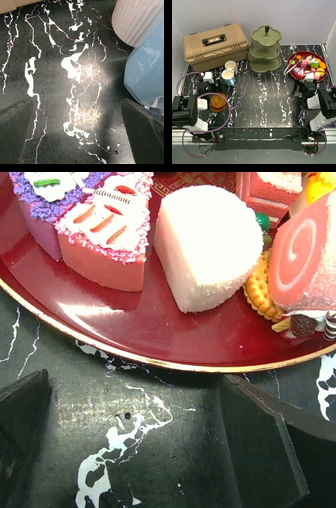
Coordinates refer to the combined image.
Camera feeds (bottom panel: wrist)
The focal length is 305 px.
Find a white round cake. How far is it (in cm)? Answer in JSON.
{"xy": [207, 242], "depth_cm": 14.7}
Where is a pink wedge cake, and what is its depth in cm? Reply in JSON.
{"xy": [105, 231], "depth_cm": 14.4}
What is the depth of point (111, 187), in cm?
15.2
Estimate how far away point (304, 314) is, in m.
0.140
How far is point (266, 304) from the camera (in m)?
0.168
